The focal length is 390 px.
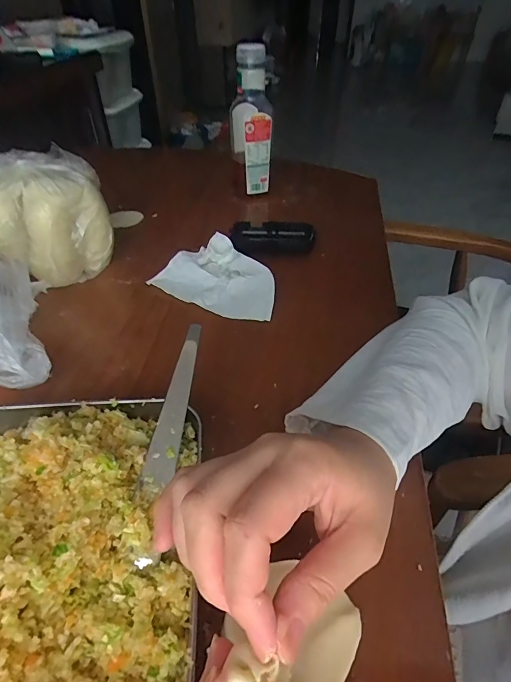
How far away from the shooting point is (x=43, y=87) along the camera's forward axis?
111.5 cm

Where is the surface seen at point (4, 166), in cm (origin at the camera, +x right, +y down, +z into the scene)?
(-27.2, -18.9, 42.3)

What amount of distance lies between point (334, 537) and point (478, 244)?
926 mm

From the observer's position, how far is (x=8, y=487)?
8.47 inches

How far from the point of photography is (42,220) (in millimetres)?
417

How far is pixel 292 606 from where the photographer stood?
153 millimetres

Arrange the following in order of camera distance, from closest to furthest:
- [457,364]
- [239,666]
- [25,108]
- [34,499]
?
1. [239,666]
2. [34,499]
3. [457,364]
4. [25,108]

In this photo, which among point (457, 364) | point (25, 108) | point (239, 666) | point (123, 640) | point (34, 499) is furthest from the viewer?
point (25, 108)

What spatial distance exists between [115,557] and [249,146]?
581 mm

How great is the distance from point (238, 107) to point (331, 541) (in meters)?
0.597

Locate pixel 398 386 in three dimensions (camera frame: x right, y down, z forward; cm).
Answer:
(10.0, 3.2, 27.2)

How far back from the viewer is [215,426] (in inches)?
12.88

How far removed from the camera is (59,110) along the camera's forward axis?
1164mm

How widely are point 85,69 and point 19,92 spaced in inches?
7.82

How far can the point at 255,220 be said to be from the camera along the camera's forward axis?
2.112 ft

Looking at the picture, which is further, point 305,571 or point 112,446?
point 112,446

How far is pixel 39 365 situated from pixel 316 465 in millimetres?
270

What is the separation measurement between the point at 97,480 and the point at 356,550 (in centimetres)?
14.5

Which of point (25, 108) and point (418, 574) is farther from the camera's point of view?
point (25, 108)

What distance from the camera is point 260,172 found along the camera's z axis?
63.8 centimetres

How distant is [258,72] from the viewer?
563 mm

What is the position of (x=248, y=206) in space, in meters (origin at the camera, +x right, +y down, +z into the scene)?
(-0.012, -0.223, 0.645)
